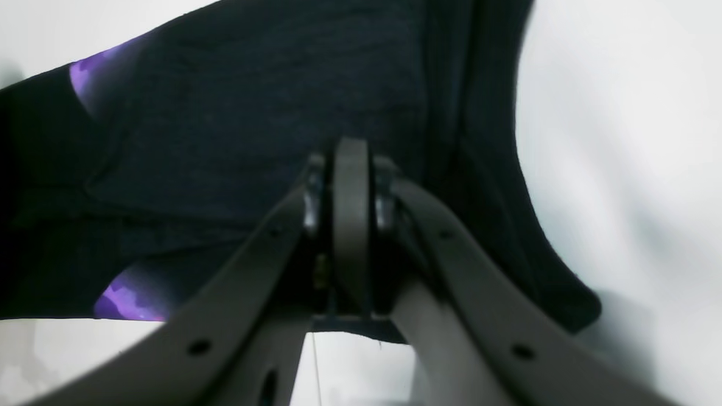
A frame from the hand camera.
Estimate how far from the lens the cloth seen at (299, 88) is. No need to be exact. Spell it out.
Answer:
Twenty-one centimetres
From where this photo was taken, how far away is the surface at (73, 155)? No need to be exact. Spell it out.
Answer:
Twenty-seven centimetres
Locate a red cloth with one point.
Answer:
Not found
